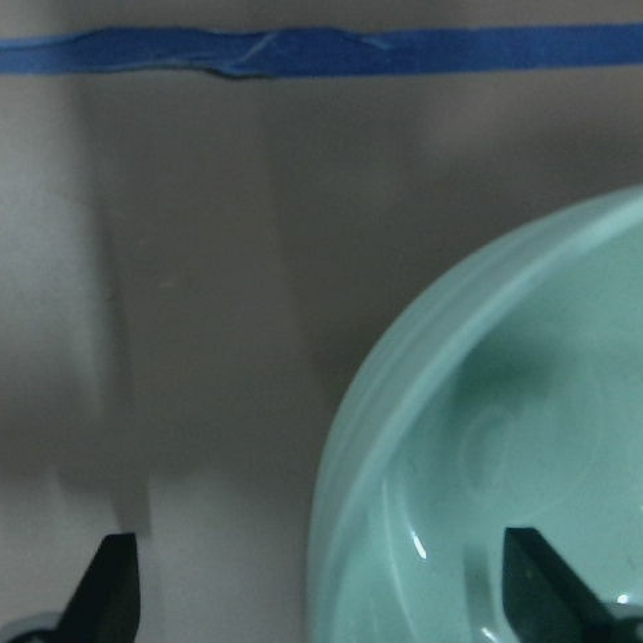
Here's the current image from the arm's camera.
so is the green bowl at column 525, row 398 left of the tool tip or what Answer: No.
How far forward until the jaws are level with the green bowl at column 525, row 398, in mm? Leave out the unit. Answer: 7
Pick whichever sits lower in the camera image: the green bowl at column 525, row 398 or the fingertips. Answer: The fingertips.
